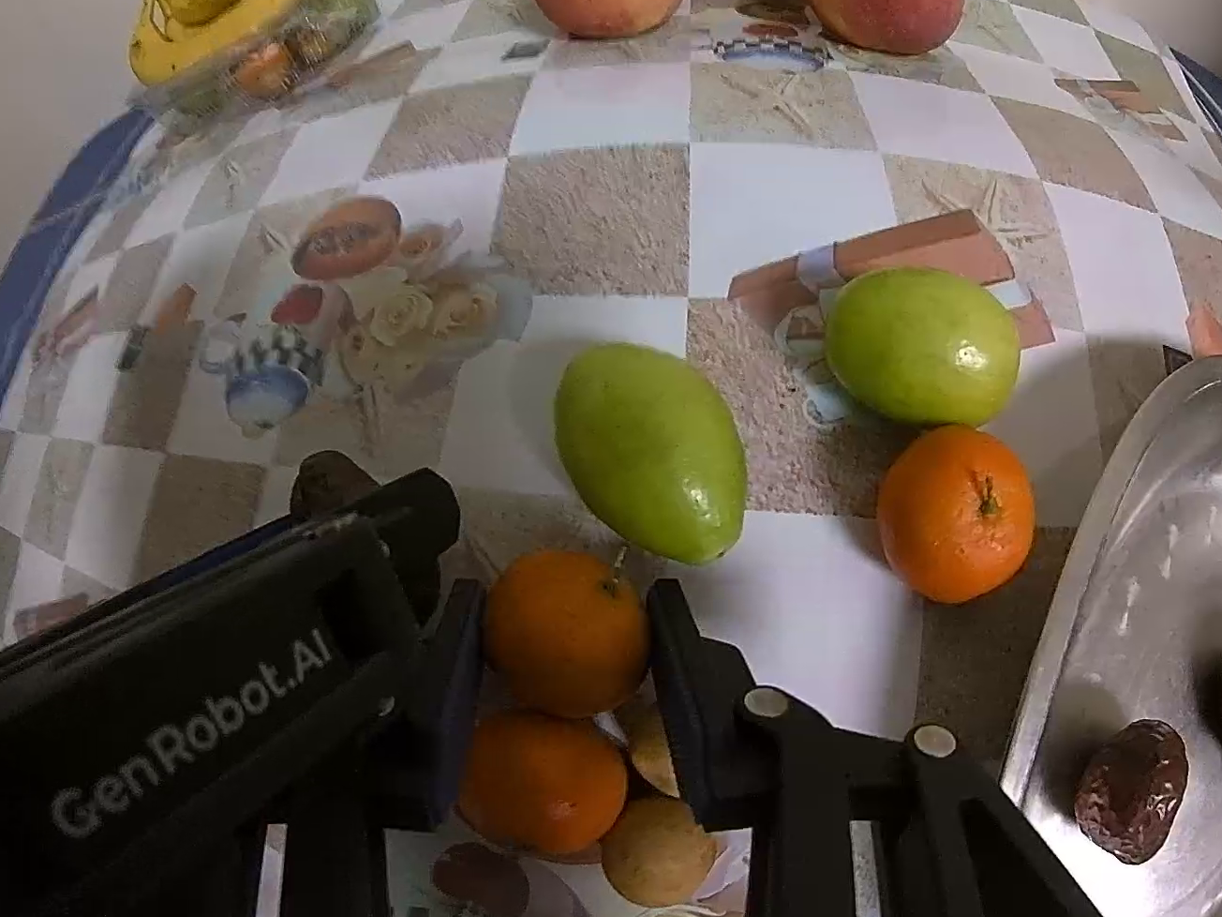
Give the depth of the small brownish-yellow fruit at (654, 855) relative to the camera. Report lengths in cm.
approximately 9.8 centimeters
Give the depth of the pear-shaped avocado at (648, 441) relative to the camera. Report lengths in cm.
approximately 11.6 centimeters
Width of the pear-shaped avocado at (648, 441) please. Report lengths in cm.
approximately 4.0 centimeters
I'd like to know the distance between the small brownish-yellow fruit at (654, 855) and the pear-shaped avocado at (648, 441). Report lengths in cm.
approximately 8.9 centimeters
